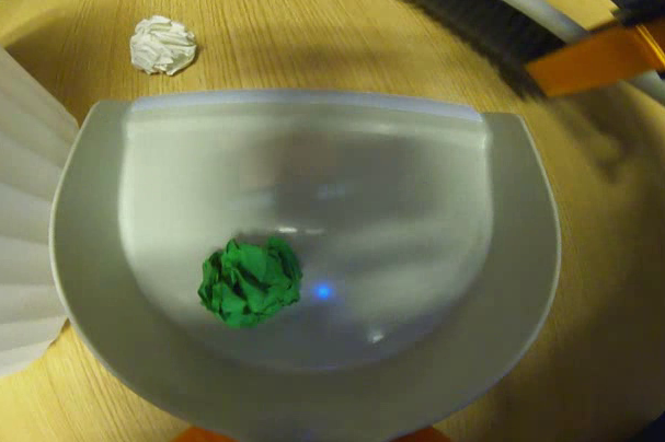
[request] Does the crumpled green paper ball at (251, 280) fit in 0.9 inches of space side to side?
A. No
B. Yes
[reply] A
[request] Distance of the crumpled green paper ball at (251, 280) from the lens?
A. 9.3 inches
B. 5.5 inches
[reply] B
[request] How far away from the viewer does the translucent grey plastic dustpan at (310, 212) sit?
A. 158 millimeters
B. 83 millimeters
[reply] A
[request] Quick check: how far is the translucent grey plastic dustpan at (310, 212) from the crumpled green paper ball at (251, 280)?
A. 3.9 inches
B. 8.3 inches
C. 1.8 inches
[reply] C
